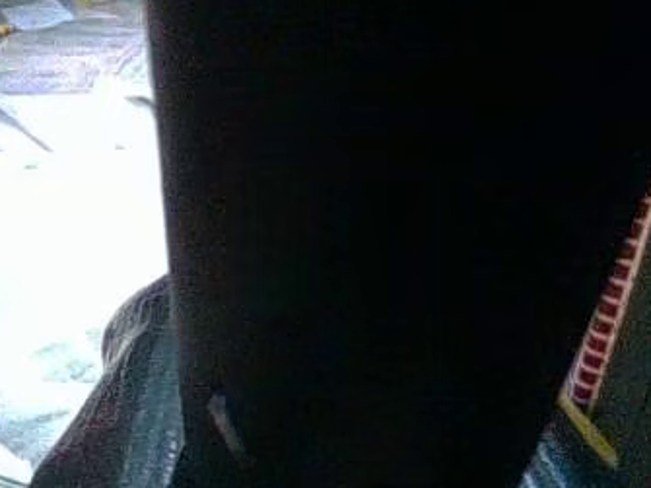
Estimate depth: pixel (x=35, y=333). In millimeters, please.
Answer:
Looks like 1234 millimeters.
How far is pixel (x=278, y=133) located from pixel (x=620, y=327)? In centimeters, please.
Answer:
Around 67.2 centimeters.
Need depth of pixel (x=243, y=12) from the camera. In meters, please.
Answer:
Around 0.049 meters.
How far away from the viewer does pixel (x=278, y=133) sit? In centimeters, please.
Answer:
5.1 centimeters.
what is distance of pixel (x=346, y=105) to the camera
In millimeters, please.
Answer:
Roughly 49 millimeters from the viewpoint.
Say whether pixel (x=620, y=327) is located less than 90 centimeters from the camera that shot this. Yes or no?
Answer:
Yes
